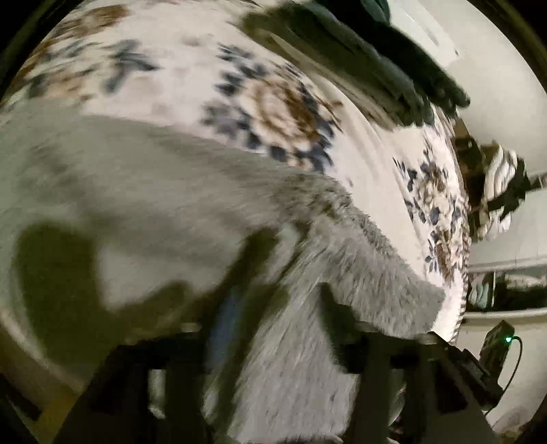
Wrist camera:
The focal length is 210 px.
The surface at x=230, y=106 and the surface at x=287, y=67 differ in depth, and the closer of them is the surface at x=230, y=106.
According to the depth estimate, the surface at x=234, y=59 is 199 millimetres from the camera.
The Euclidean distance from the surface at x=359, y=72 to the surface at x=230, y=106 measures 219 millimetres.
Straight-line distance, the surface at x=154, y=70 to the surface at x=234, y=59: 103 millimetres.
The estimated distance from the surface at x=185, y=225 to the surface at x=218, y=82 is 171 millimetres.
